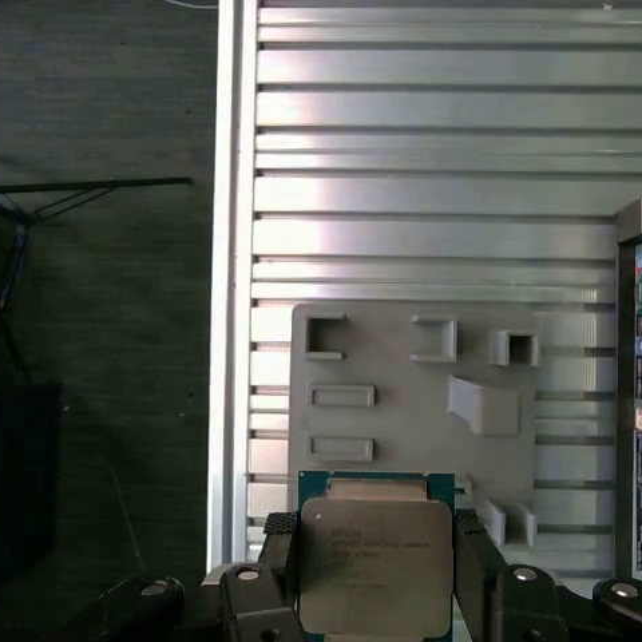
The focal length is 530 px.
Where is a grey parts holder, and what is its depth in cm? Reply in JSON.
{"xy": [415, 397], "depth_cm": 47.2}
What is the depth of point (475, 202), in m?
0.482
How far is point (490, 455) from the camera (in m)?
0.469
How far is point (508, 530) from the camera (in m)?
0.441
